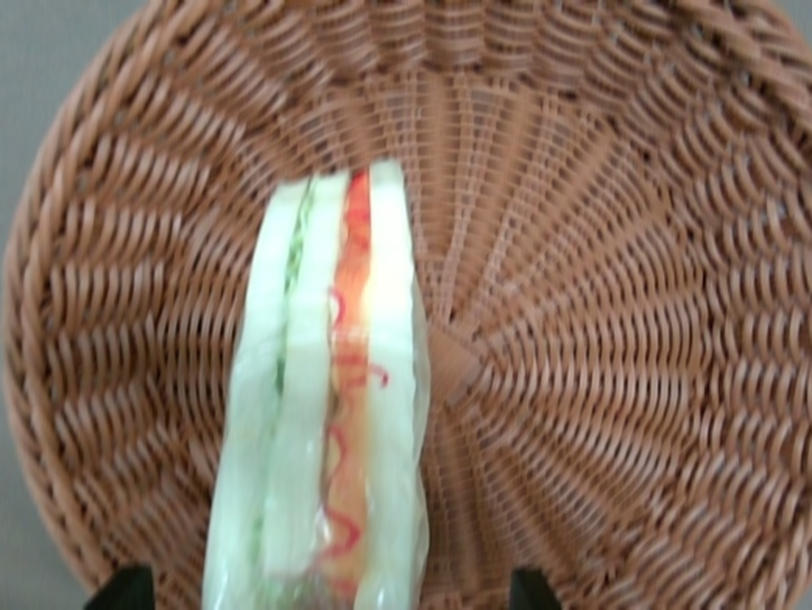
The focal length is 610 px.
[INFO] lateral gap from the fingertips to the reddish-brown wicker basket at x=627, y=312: Right by 4.2 in.
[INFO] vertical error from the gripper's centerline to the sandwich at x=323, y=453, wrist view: Up by 1.5 in.
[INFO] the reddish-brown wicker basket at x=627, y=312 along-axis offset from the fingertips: 3.2 in.
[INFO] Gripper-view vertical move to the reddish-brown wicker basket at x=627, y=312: Up.
